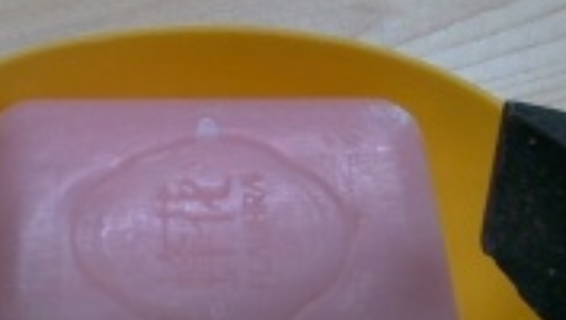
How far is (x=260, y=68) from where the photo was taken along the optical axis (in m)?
0.110

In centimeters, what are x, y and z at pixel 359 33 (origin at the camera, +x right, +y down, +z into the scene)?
(2.0, -3.5, 19.6)

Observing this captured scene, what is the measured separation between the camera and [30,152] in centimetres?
9.1

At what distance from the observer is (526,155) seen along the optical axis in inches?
3.70

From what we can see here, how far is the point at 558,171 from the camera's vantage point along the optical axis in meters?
0.090

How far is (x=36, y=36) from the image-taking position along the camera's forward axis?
17.5 cm

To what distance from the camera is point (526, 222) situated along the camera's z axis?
0.095 m

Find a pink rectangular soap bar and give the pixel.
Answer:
(209, 257)

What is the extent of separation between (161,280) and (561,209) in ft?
0.157

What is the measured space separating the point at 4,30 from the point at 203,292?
0.119 metres

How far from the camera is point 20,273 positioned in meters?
0.086

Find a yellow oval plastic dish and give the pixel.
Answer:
[426, 88]

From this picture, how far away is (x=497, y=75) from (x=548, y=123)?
11.1cm

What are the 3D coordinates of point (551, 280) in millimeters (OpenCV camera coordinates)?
(31, 14, 92)

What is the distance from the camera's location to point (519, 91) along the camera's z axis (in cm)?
19.9
